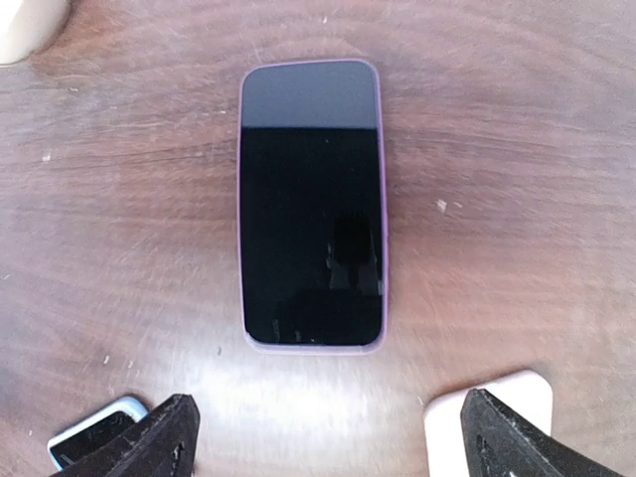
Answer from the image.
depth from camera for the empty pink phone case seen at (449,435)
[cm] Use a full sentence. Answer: The empty pink phone case seen at (449,435) has a depth from the camera of 15.8 cm.
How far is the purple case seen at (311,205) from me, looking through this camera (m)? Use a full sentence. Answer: Along the camera's viewing axis, the purple case seen at (311,205) is 0.161 m out.
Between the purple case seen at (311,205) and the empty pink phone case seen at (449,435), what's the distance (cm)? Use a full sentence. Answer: Between the purple case seen at (311,205) and the empty pink phone case seen at (449,435), the distance is 14.9 cm.
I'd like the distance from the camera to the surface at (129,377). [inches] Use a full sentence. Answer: The surface at (129,377) lies at roughly 7.3 in from the camera.
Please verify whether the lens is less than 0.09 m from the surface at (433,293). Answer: nope
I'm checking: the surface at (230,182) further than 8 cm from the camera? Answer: yep
